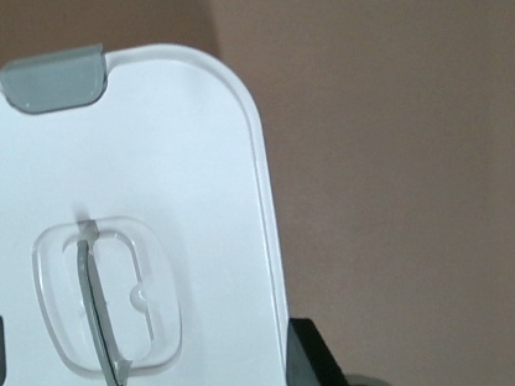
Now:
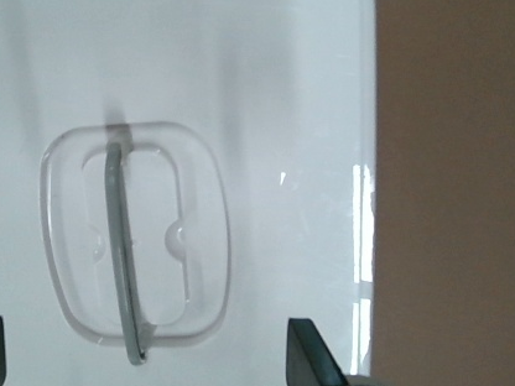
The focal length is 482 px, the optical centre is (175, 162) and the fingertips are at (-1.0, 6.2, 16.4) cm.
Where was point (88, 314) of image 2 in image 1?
[79, 356]
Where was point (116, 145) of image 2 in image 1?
[84, 239]
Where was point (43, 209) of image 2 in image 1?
[37, 283]
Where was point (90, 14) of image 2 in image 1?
[55, 145]
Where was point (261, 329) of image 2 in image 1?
[210, 357]
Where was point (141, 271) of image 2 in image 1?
[115, 323]
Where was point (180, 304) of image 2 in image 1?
[147, 344]
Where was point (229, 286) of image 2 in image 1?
[182, 327]
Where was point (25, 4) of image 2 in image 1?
[6, 141]
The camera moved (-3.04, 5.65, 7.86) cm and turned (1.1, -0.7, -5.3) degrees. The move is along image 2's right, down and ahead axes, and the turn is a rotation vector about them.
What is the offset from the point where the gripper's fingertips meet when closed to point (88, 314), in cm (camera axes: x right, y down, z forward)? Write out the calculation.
In image 1: (79, 356)
Lens distortion: small
With the camera's turn undone = (79, 356) rotated by (-1.1, 0.7, 5.3) degrees = (66, 357)
Parallax in y = 357 − 314 = 43 px
Pixels from centre = 357 − 162 = 195 px
Depth = (focal length × move down − pixels from centre × move ahead) / parallax = (482 × 5.65 − 195 × 7.86) / 43 = (2723.3 − 1532.7) / 43 = 1190.6 / 43 = 27.7 cm
Right of the camera = (x − centre x) × depth / focal length = (88 − 175) × 27.7 / 482 = -5.0 cm
Down from the camera = (y − centre y) × depth / focal length = (314 − 162) × 27.7 / 482 = 8.7 cm
From the fingertips = (right, down, depth) − fingertips = (-5.0, 8.7, 27.7) − (-1.0, 6.2, 16.4) = (-4.0, 2.5, 11.3) cm
Would closing now pinch that exact spot? no
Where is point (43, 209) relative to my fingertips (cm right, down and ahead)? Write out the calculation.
In image 1: (37, 283)
Lens distortion: small
With the camera's turn undone = (37, 283) rotated by (-1.1, 0.7, 5.3) degrees = (32, 279)
Parallax in y = 279 − 209 = 70 px
Pixels from centre = 279 − 162 = 117 px
Depth = (focal length × move down − pixels from centre × move ahead) / parallax = (482 × 5.65 − 117 × 7.86) / 70 = (2723.3 − 919.62) / 70 = 1803.68 / 70 = 25.8 cm
Right of the camera = (x − centre x) × depth / focal length = (43 − 175) × 25.8 / 482 = -7.1 cm
Down from the camera = (y − centre y) × depth / focal length = (209 − 162) × 25.8 / 482 = 2.5 cm
From the fingertips = (right, down, depth) − fingertips = (-7.1, 2.5, 25.8) − (-1.0, 6.2, 16.4) = (-6.1, -3.7, 9.4) cm
Would closing now pinch that exact spot? no
